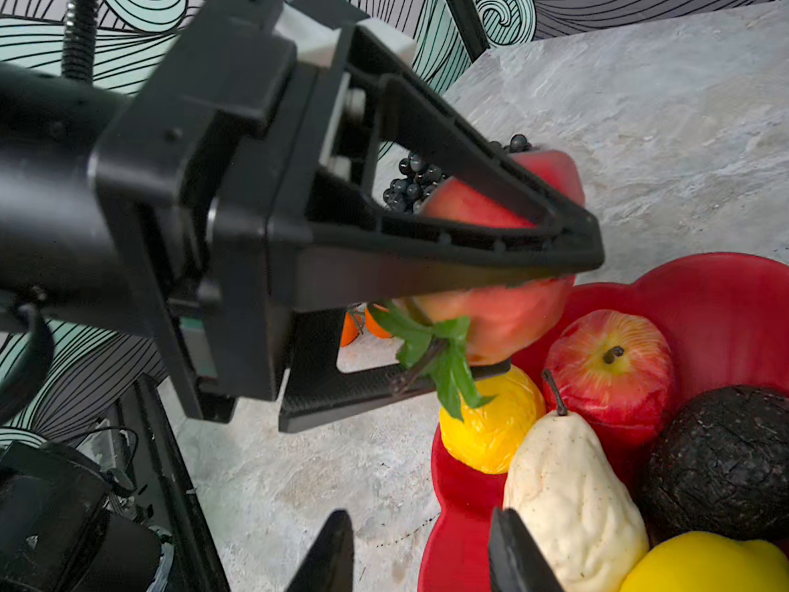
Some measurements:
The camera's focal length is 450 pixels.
With depth measured from the camera, does `depth(the stemmed yellow fruit at (x=482, y=429)) > depth(the red-pink fruit at (x=505, y=313))` hold?
a: yes b: no
a
Where would the beige pear land, top or bottom, once the image is given a quarter-turn counterclockwise?
a: top b: bottom
a
If the beige pear were pushed sideways toward the image's nearest edge, would it go left or right?
a: left b: right
b
